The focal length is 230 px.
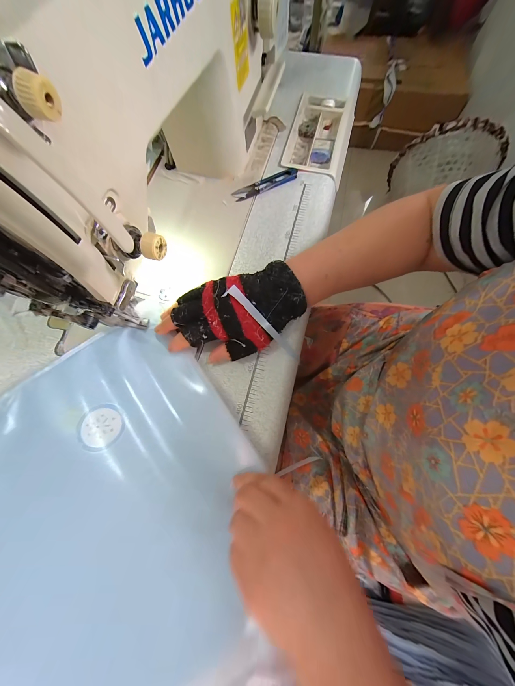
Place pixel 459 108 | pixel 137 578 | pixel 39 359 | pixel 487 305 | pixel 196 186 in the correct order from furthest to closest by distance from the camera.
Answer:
pixel 459 108
pixel 196 186
pixel 39 359
pixel 137 578
pixel 487 305

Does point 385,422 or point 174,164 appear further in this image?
point 174,164

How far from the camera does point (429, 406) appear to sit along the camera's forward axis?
0.205 metres

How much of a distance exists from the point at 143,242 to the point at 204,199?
23.6cm

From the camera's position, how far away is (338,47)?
3.512ft

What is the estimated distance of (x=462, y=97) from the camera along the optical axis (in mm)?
1199

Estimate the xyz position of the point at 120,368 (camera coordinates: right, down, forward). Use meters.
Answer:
(-0.163, 0.030, 0.270)

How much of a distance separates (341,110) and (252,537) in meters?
0.617

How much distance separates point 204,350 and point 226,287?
0.274 ft

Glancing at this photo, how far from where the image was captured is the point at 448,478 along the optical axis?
6.99 inches

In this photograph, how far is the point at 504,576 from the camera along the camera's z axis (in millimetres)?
142

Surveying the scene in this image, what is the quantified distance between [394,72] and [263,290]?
1685 millimetres

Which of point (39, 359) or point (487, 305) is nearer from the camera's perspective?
point (487, 305)

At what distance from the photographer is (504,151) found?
2.875 feet

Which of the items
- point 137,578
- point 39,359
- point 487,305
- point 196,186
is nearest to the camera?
point 487,305

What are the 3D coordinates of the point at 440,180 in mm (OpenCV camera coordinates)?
(731, -651, 909)

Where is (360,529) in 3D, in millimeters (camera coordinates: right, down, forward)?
(151, 273, 333)

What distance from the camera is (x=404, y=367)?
25.7 cm

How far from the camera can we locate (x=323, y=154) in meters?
0.380

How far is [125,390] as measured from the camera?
263mm

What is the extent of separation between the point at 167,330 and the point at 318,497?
335 mm

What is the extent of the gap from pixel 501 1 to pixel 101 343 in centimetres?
205.9
